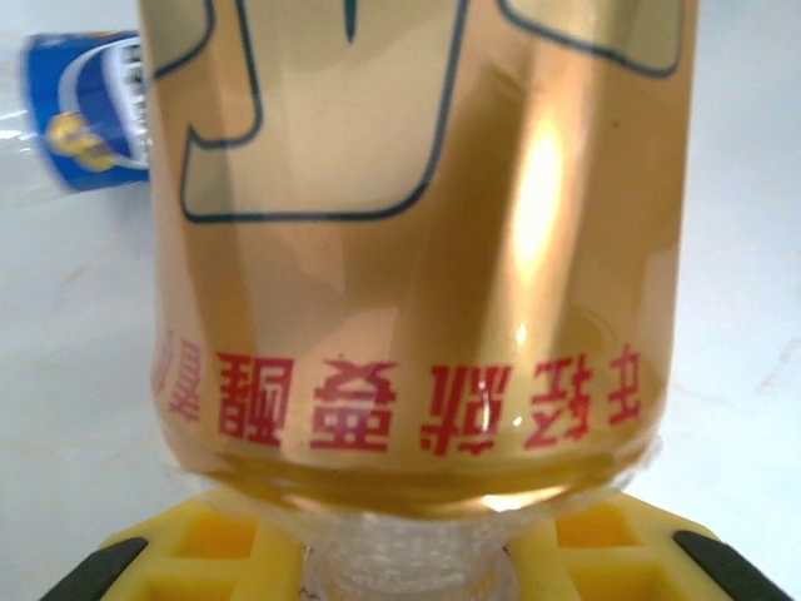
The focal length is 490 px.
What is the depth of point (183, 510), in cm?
6.9
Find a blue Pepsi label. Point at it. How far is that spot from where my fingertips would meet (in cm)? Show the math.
Where the fingertips would meet: pixel (409, 483), depth ~ 9.4 cm
Blue Pepsi label: pixel (84, 87), depth ~ 16.9 cm
Forward = object depth - fingertip depth = 16.9 - 9.4 = 7.5 cm
Right of the fingertips ~ -11.1 cm
Down from the fingertips ~ -10.9 cm
Distance = sqrt(forward**2 + right**2 + down**2) = sqrt(7.5**2 + (-11.1)**2 + (-10.9)**2) = 17.3 cm
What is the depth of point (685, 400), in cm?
21.2
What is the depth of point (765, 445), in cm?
20.9
